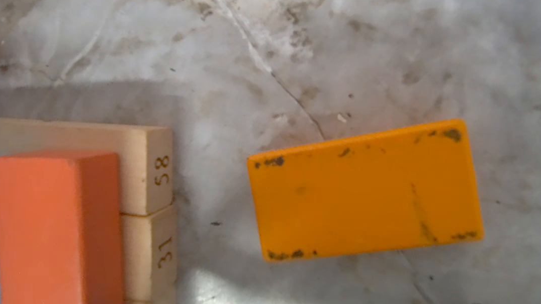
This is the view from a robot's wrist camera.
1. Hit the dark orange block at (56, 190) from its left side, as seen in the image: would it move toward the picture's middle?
yes
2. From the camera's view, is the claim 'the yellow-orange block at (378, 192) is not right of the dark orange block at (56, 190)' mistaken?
yes
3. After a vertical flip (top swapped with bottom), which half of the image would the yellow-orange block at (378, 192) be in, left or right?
right
